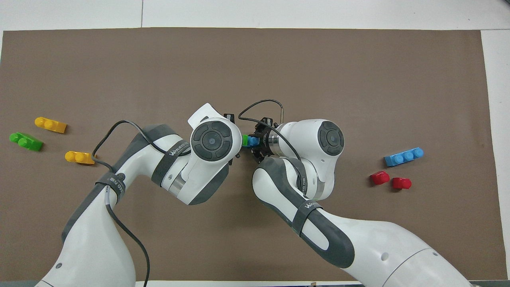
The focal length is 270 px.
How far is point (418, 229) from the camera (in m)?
0.830
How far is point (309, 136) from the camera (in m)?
0.539
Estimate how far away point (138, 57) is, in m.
0.887
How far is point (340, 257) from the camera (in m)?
0.407
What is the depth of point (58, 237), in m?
0.819
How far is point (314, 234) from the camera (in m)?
0.441
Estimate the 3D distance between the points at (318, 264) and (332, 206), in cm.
17.6
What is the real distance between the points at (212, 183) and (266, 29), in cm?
60.9
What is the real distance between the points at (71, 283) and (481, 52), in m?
1.199
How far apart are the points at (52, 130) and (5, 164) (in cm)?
17.8
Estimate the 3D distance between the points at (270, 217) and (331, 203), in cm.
19.3
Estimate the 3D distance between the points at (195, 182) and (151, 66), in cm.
56.2
